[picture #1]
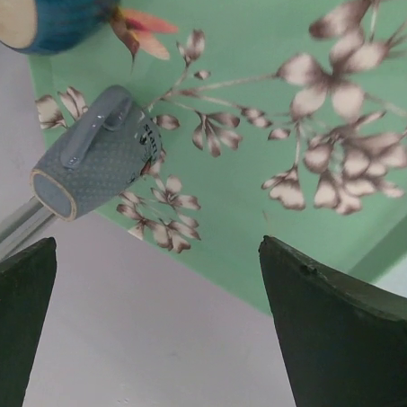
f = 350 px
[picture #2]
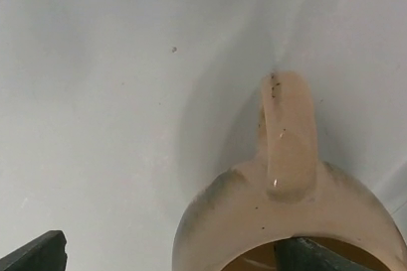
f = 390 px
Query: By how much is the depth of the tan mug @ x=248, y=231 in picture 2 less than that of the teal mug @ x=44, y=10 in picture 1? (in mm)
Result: 37 mm
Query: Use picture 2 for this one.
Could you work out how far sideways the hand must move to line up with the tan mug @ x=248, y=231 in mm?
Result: 29 mm to the right
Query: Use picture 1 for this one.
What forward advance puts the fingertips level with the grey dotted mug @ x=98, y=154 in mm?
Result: roughly 97 mm
